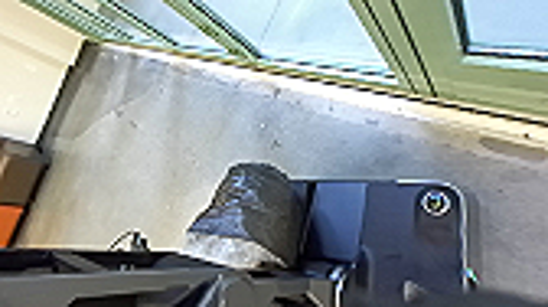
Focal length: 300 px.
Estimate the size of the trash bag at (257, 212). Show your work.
True span ≈ 23.9 cm
Edge pixels: (210, 207), (300, 218)
Apparent span = √((300 - 210)² + (218 - 207)²) = 91 px
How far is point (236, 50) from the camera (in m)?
1.48
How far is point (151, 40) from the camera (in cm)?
226.8
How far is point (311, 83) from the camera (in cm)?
133.2
